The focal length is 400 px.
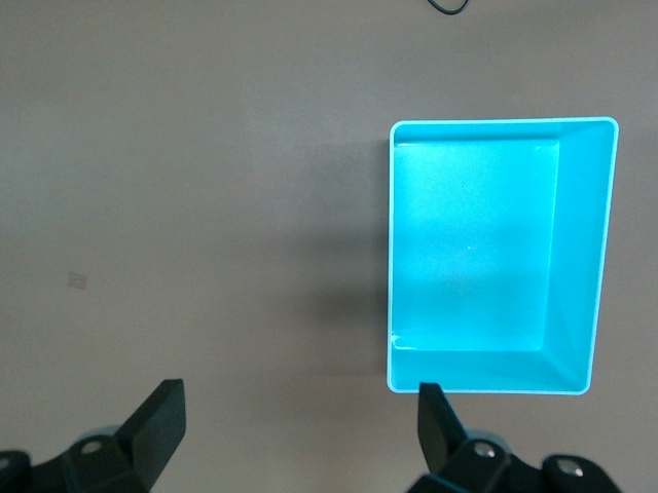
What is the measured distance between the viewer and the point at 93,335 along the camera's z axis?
1.977 feet

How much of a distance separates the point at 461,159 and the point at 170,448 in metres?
0.49

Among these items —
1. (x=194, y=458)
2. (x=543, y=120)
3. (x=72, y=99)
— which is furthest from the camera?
(x=194, y=458)

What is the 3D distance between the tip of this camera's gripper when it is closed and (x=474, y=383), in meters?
0.39

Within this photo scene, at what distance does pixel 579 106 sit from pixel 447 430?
0.54m

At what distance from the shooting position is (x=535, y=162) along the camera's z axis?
1.718 ft

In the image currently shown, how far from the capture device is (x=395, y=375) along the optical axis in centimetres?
50.9

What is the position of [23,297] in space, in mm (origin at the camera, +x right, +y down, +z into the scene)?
(-469, 75, 599)

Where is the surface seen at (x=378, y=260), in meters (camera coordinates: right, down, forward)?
(0.066, 0.017, 0.557)

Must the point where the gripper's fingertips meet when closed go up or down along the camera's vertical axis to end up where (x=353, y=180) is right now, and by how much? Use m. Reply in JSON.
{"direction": "up", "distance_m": 0.152}

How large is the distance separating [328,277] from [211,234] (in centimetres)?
17.8

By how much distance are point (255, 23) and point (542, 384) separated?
1.921 feet

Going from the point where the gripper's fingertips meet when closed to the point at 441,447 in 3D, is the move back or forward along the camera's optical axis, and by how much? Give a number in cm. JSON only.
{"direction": "back", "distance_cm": 4.6}

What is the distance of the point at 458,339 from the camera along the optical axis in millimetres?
569

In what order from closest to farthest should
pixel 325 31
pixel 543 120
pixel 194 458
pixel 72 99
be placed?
pixel 543 120, pixel 325 31, pixel 72 99, pixel 194 458

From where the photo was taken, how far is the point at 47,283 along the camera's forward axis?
59.4 cm

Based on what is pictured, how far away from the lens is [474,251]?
0.55 meters

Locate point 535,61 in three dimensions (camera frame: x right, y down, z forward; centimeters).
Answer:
(26.0, -23.9, 50.4)

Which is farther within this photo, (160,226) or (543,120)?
(160,226)

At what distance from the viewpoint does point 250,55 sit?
20.60 inches

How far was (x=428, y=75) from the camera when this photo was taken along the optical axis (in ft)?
1.69

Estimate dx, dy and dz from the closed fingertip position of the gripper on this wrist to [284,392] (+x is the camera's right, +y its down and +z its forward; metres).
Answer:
(-0.060, 0.159, 0.434)

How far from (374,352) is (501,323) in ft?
0.60

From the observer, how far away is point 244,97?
1.746ft

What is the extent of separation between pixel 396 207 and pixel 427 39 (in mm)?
219

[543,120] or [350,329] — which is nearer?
[543,120]
